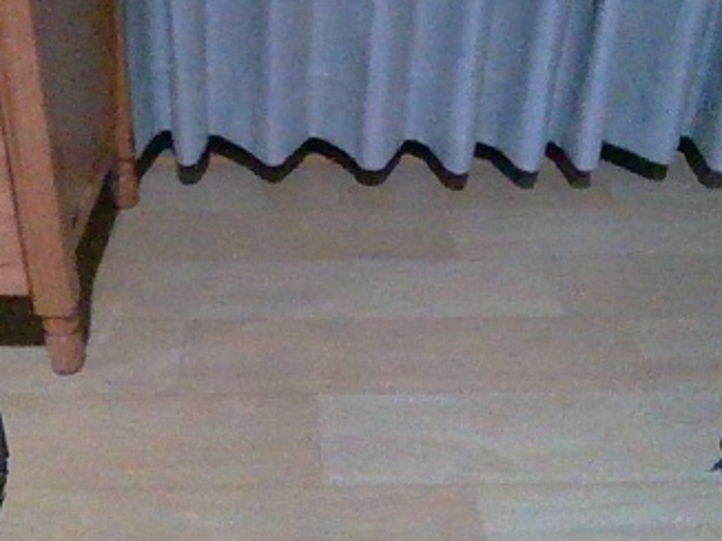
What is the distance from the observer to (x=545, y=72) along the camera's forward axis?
121.8cm

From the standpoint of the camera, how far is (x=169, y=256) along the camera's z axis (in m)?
1.130

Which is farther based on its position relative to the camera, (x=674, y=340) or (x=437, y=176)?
(x=437, y=176)

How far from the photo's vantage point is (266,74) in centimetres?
119.6

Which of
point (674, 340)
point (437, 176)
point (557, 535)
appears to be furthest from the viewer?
point (437, 176)

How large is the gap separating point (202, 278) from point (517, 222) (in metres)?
0.441

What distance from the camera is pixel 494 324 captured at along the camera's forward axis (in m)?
1.047

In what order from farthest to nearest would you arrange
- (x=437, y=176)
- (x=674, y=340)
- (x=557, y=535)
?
(x=437, y=176), (x=674, y=340), (x=557, y=535)

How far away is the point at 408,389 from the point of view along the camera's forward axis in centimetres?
94.4

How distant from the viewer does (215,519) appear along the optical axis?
0.781 m

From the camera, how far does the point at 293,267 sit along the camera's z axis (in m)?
1.125

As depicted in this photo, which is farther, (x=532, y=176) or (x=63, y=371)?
(x=532, y=176)

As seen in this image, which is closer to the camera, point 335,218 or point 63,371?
point 63,371

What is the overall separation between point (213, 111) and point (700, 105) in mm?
710

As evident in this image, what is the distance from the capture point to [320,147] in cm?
143.2

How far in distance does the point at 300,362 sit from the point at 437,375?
14.9 centimetres

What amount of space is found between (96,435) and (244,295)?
274 millimetres

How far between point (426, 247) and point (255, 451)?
1.381 ft

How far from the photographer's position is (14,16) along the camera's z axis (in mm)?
711

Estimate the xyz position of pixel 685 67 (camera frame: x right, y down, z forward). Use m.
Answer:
(0.440, -0.278, 1.231)

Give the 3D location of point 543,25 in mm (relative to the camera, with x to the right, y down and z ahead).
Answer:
(240, -325, 1180)

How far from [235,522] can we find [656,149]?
845 millimetres

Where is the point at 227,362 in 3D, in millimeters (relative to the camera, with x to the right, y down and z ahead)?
(-148, 100, 963)
